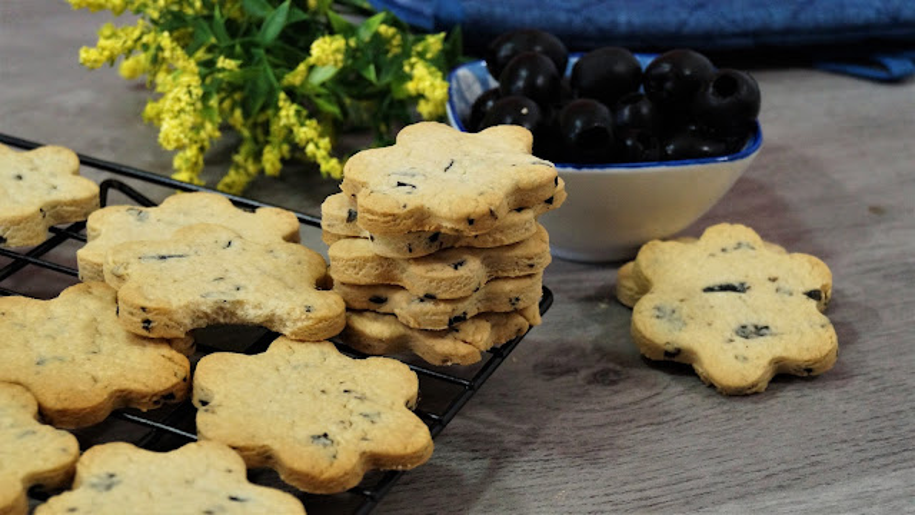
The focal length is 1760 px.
<question>Which measures more along its longest side: the bowl of black olive seen at [616, 135] or the black olive seen at [525, 45]?
A. the bowl of black olive B. the black olive</question>
<answer>A. the bowl of black olive</answer>
<question>Please tell me how long the flower-shaped cookie seen at [222, 283] is.
A. 0.032 m B. 0.142 m C. 0.068 m D. 0.300 m</question>
<answer>C. 0.068 m</answer>
<question>i need the depth for the white ceramic bowl seen at [619, 189]
A. 0.560 m B. 1.220 m C. 2.659 m D. 0.257 m</question>
<answer>A. 0.560 m</answer>
<question>Report the point-to-point distance between the black olive seen at [525, 45] and the flower-shaped cookie seen at [222, 283].
A. 0.080 m B. 0.156 m</question>
<answer>B. 0.156 m</answer>
<question>I'm curious how wide the stack of cookie seen at [442, 241] is.
A. 0.065 m B. 0.037 m C. 0.012 m D. 0.021 m</question>
<answer>A. 0.065 m</answer>
<question>depth of the black olive seen at [525, 45]
A. 0.311 m B. 0.600 m</question>
<answer>B. 0.600 m</answer>
<question>How far is the bowl of black olive seen at [616, 135] from me, looking through this camera?
A. 0.565 m B. 0.387 m C. 1.204 m D. 0.824 m</question>
<answer>A. 0.565 m</answer>
